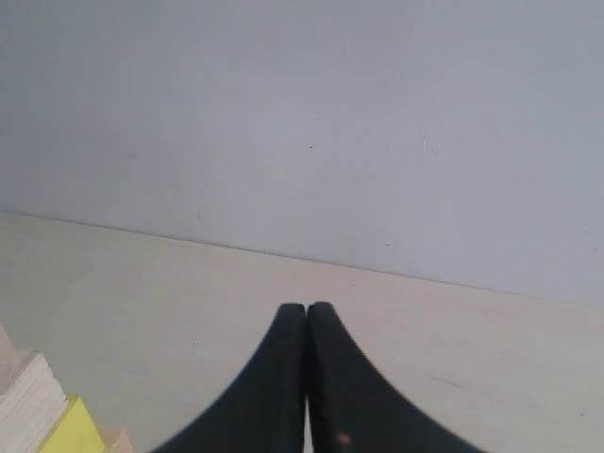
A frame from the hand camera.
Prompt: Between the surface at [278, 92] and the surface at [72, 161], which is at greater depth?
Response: surface at [72, 161]

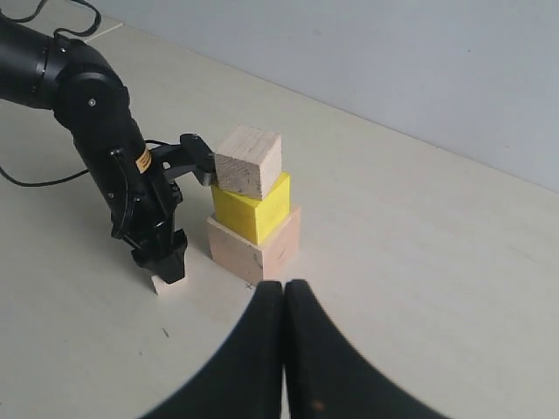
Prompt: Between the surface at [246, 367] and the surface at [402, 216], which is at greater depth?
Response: surface at [402, 216]

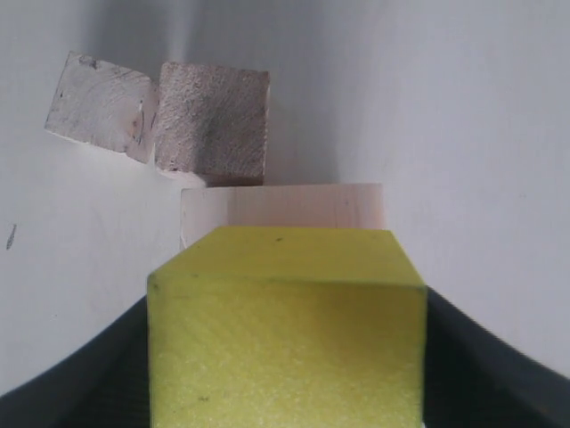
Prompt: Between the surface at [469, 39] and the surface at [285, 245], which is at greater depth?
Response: surface at [469, 39]

